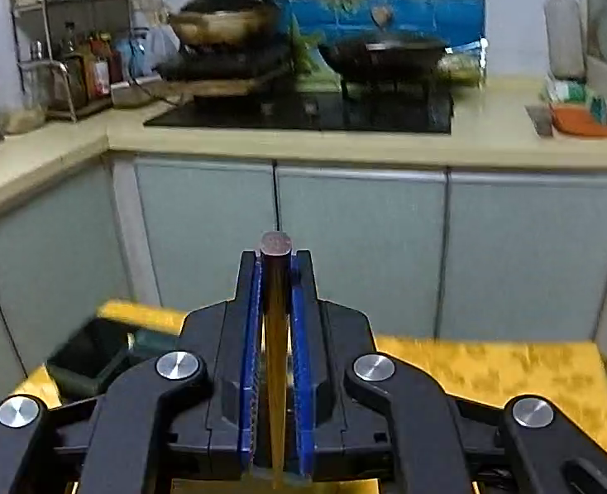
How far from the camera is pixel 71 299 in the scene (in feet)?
3.710

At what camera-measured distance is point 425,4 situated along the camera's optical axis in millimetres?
1318

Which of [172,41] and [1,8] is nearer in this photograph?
[1,8]

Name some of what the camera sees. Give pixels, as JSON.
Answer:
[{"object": "holder", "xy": [97, 356]}]

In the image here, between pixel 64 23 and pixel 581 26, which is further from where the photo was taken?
pixel 64 23

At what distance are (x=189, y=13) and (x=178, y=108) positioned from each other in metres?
0.294

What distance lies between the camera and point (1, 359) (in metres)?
0.916

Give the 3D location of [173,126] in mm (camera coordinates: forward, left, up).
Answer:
(1192, 319, 290)

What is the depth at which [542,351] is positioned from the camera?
560 mm

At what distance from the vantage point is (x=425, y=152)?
967mm

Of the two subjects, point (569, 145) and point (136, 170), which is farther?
point (136, 170)

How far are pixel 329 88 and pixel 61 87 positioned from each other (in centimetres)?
77.5

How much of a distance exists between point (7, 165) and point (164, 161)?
372mm

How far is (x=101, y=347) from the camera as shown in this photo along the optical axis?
0.411 metres

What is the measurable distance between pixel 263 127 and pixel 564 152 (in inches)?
25.69

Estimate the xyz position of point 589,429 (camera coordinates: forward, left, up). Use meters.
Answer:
(0.440, -0.288, -0.199)

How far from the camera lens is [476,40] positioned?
1.325 m

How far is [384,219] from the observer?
3.473 ft
